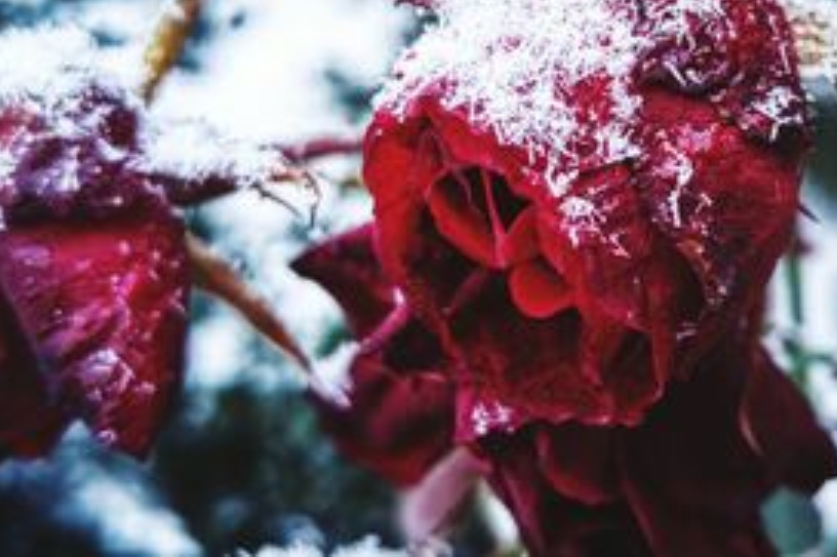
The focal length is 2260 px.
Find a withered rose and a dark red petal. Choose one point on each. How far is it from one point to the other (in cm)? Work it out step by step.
Withered rose: pixel (580, 463), depth ≈ 22.9 cm
Dark red petal: pixel (103, 318), depth ≈ 22.9 cm
Gap across the image ≈ 5.1 cm
Depth gap = 22.9 − 22.9 = 0.0 cm
Straight-line distance = √(gap across the image² + depth gap²) = √(5.1² + 0.0²) = 5.1 cm
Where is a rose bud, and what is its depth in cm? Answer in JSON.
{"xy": [598, 158], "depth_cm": 20.5}
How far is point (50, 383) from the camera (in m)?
0.230
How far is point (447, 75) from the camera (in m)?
0.214
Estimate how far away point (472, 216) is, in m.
0.217
